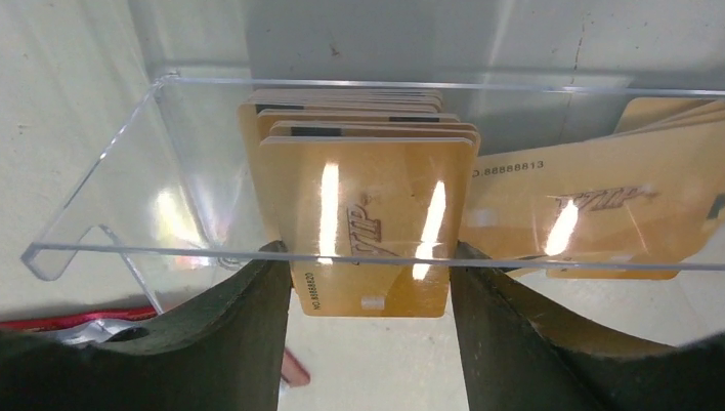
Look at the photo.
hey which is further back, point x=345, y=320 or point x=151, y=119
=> Point x=345, y=320.
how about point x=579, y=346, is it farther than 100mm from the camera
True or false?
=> False.
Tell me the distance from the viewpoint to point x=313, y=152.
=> About 111mm.
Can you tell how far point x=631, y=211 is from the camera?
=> About 147mm.
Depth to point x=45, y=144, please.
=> About 146mm.
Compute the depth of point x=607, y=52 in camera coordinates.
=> About 116mm.
